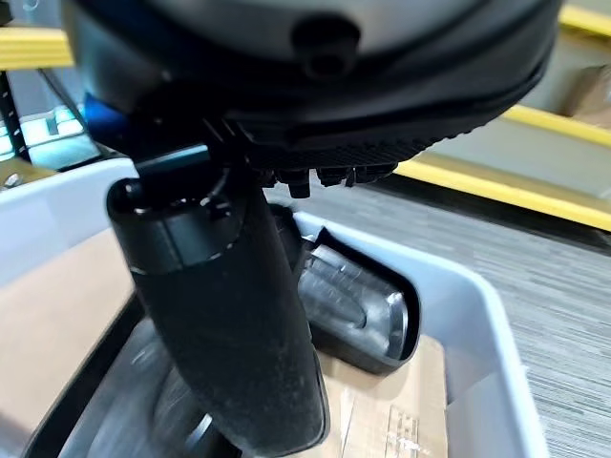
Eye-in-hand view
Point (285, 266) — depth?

80 millimetres or so.

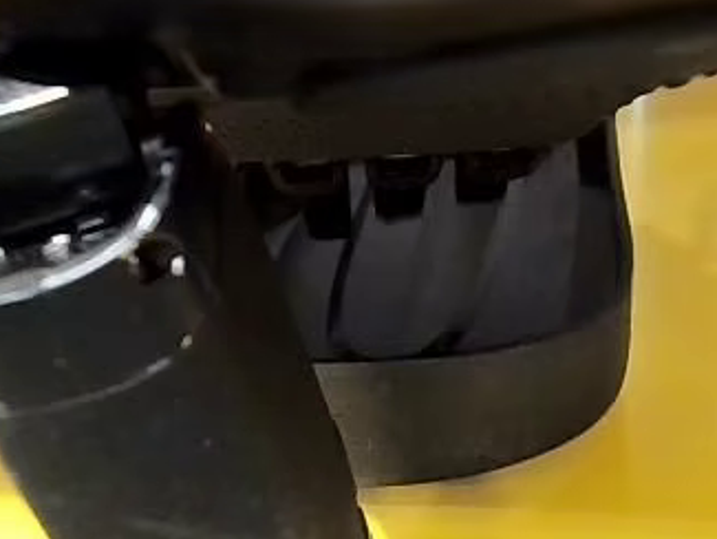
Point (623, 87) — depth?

66 millimetres or so.

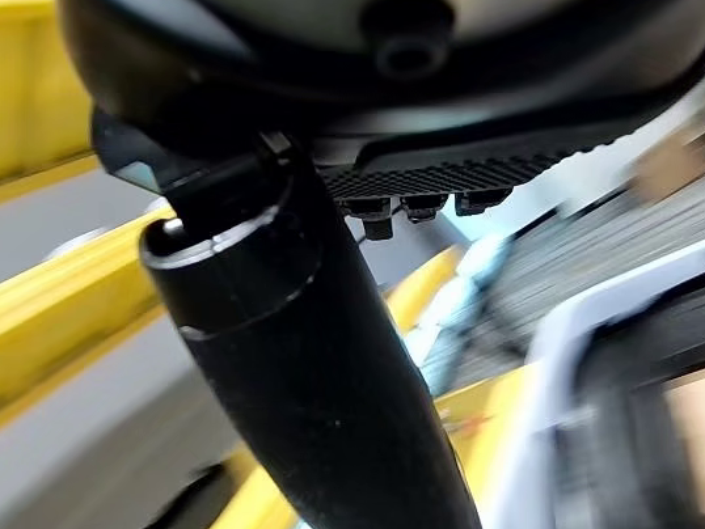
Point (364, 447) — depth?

68 millimetres or so.

